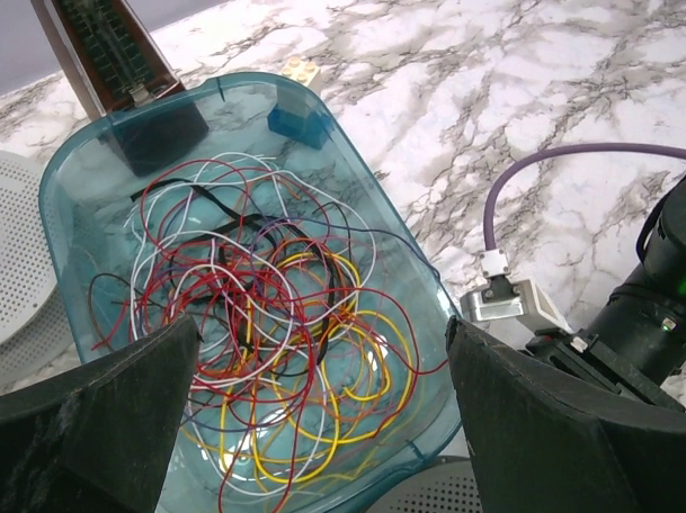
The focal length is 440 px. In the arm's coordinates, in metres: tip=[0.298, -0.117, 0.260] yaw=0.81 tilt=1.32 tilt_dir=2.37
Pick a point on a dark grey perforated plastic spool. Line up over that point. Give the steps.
Dark grey perforated plastic spool: at (435, 505)
Spot straight below the gripper: (326, 421)
Gap right in the image ≈ 0.073 m
Gap up in the image ≈ -0.060 m
Image right, in the arm's axes = (cos(yaw), sin(yaw)) = (cos(0.81), sin(0.81)) = (0.689, 0.724)
Image up, in the arm's axes = (-sin(yaw), cos(yaw)) = (-0.724, 0.689)
Move = gap right × image right + gap up × image up = 0.073 × (0.689, 0.724) + (-0.060) × (-0.724, 0.689) = (0.094, 0.012) m
Goal = tip + move = (0.298, -0.117) + (0.094, 0.012) = (0.392, -0.105) m
Distance to move = √(0.094² + 0.012²) = 0.095 m
Lined up to begin with (within 0.02 m)? 0.095 ≥ 0.02, so no
